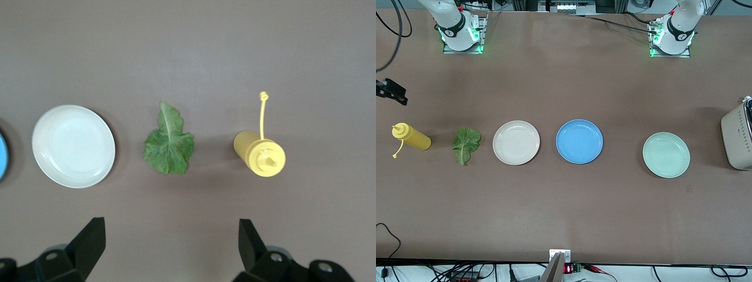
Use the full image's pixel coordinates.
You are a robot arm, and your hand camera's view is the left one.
| the lettuce leaf at [169, 142] observed depth | 528 millimetres. |
| the spot at pixel [365, 158] depth | 538 millimetres. |
| the spot at pixel [130, 179] camera distance | 566 millimetres. |
| sensor-to-spot at pixel [315, 187] distance | 553 millimetres. |
| the spot at pixel [201, 171] depth estimate | 557 millimetres. |
| the spot at pixel [138, 156] camera distance | 557 millimetres. |
